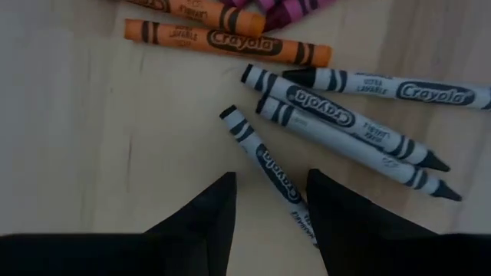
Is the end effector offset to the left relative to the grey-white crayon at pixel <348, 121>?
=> yep
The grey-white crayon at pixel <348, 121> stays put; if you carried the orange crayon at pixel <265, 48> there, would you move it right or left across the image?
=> right
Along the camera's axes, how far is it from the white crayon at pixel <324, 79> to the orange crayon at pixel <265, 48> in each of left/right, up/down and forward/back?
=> 1 inch to the left / 0 inches up / 0 inches back
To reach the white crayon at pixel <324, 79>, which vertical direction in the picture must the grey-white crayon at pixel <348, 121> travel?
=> up
